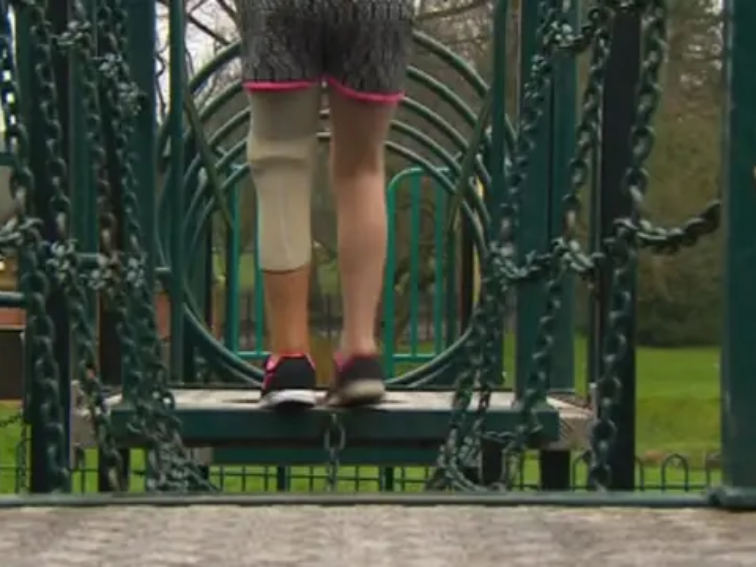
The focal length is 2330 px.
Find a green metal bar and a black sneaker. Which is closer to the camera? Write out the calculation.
Green metal bar: pixel (340, 498), depth ≈ 279.7 cm
Black sneaker: pixel (356, 383), depth ≈ 396.6 cm
Depths: 279.7 < 396.6
Closer to the camera: green metal bar
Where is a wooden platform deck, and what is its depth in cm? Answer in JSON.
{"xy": [361, 427], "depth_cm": 401.8}
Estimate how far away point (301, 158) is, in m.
3.827
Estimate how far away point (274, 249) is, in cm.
386.3
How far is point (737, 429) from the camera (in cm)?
272.1
